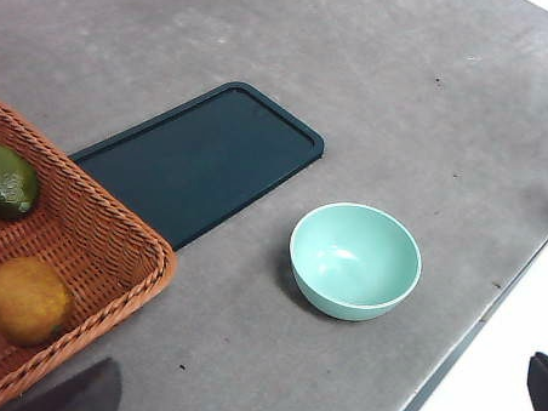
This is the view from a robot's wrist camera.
Find the depth of the bowl at column 354, row 260. (Unit: cm) The bowl at column 354, row 260 sits 53.5 centimetres from the camera.
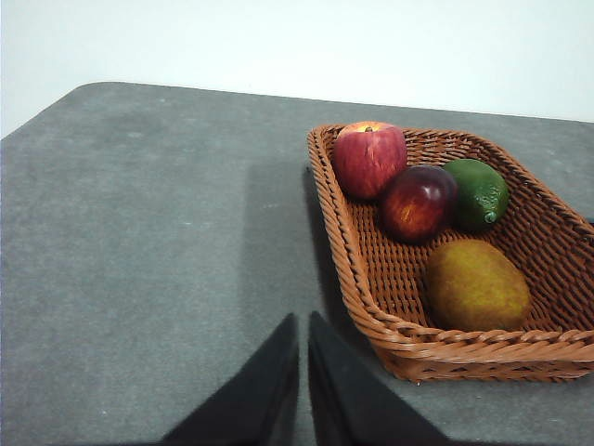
Find the depth of the point at column 322, row 306. (Unit: cm) The point at column 322, row 306 sits 29.4 centimetres from the camera.
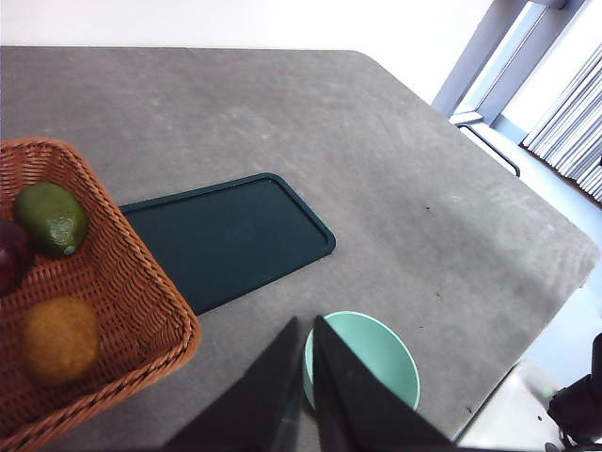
Find the depth of the small orange-brown fruit at column 57, row 337. (Unit: cm) The small orange-brown fruit at column 57, row 337 sits 32.2 centimetres from the camera.
